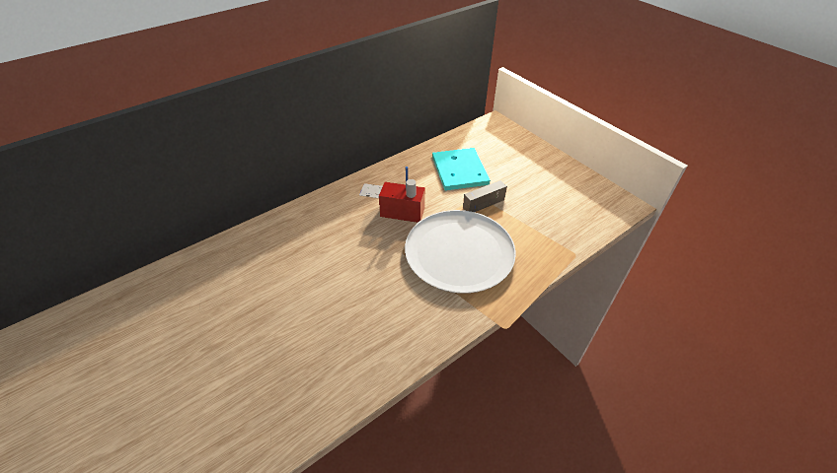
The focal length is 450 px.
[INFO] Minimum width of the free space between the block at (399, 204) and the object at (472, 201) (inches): 4.2
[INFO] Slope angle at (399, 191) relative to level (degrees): 0
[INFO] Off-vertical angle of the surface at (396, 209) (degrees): 0
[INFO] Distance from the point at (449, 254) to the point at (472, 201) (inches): 6.8
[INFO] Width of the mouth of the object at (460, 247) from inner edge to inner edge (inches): 10.7
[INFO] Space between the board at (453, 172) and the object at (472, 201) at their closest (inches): 1.8
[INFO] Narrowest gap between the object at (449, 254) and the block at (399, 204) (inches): 0.4
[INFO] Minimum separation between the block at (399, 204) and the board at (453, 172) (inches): 3.8
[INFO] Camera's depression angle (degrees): 47
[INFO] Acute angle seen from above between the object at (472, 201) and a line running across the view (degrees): 29
